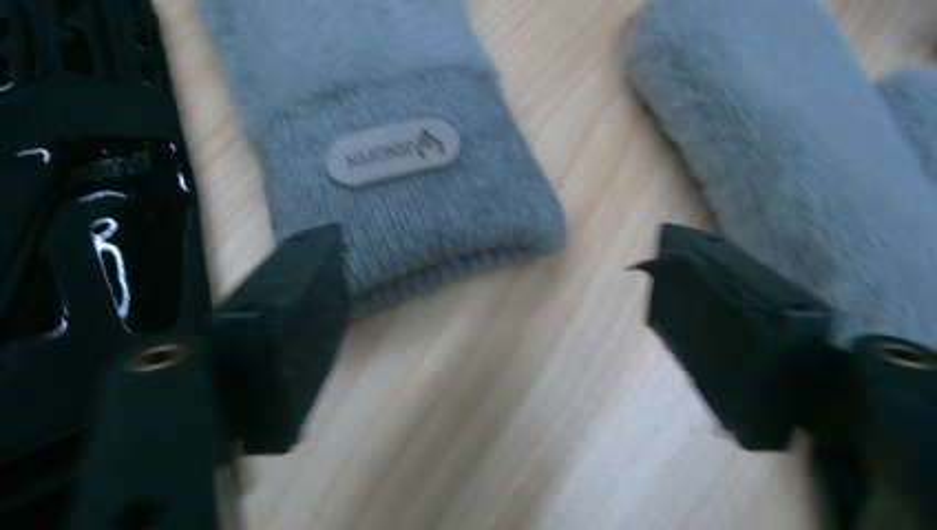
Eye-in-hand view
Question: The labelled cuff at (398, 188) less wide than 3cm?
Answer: no

